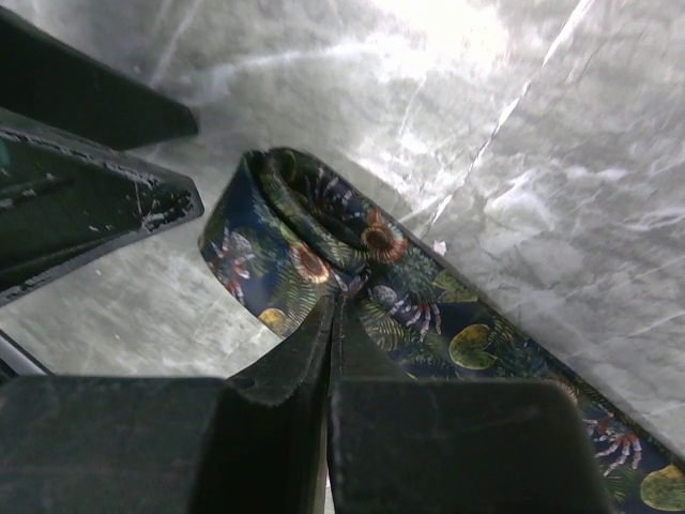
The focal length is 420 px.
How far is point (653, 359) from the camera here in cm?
15.7

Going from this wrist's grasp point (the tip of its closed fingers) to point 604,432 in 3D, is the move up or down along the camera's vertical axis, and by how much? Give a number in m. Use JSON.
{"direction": "down", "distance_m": 0.050}

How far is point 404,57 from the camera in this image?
15.5 cm

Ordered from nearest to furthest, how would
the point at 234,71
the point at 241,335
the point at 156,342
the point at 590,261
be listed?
the point at 590,261 < the point at 234,71 < the point at 241,335 < the point at 156,342

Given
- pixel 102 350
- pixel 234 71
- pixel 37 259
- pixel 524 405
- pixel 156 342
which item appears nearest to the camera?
pixel 524 405

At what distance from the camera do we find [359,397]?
3.3 cm

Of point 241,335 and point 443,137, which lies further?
point 241,335

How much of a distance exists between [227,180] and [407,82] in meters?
0.095

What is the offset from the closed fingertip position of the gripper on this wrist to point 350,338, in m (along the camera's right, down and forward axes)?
(0.005, 0.002, -0.047)

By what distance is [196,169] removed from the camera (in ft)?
0.673

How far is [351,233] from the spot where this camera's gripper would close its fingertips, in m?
0.033

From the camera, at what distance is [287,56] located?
171 mm

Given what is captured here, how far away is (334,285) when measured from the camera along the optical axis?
0.150m

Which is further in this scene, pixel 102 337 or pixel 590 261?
pixel 102 337

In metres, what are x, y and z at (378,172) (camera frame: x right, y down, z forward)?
(0.011, -0.033, 0.173)

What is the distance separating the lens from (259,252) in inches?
6.39

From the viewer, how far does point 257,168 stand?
161 millimetres

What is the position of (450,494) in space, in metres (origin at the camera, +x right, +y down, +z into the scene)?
(0.007, 0.016, 0.029)

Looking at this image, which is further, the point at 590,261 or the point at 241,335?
the point at 241,335

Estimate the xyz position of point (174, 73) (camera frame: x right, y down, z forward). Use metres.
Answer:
(-0.081, -0.084, 0.192)

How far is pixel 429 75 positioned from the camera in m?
0.154

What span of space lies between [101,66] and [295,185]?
0.305 feet

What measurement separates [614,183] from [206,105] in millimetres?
170

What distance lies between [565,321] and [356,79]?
0.125 metres

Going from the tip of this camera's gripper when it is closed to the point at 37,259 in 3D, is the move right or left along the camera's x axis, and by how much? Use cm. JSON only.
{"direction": "left", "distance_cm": 8.4}

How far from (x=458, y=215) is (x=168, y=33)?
15.1 cm

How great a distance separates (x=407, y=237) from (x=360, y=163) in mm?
36
